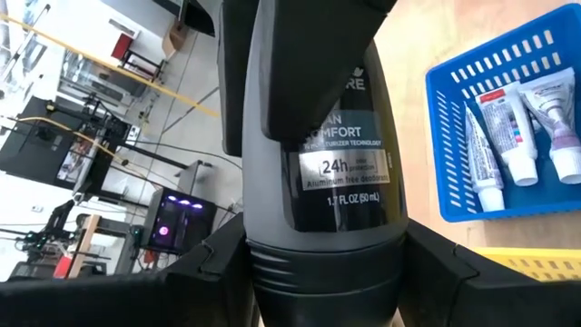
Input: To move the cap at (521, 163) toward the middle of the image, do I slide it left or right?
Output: Left
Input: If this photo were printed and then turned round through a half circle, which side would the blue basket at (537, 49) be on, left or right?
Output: Left
